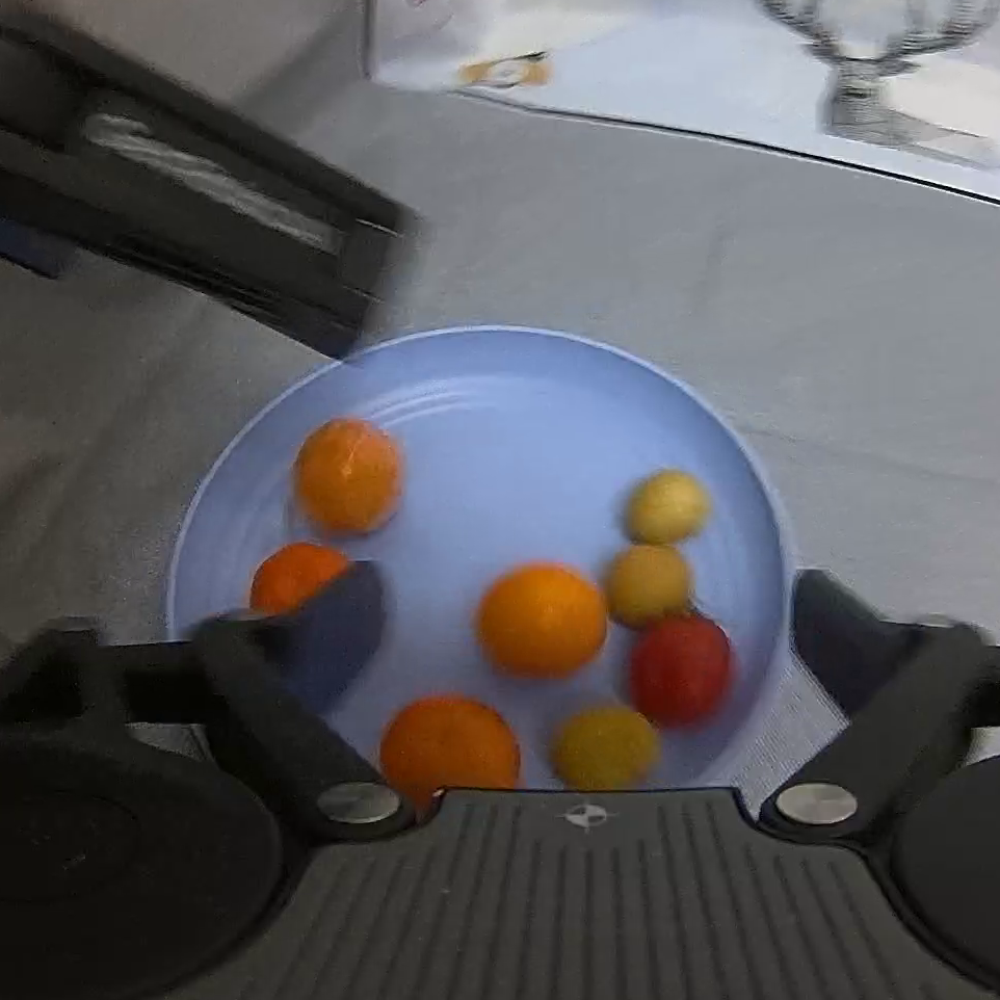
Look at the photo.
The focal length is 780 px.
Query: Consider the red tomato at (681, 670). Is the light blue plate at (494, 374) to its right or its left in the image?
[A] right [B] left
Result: B
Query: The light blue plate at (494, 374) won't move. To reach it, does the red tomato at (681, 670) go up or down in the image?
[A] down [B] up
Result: B
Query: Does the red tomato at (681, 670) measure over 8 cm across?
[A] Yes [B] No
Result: B
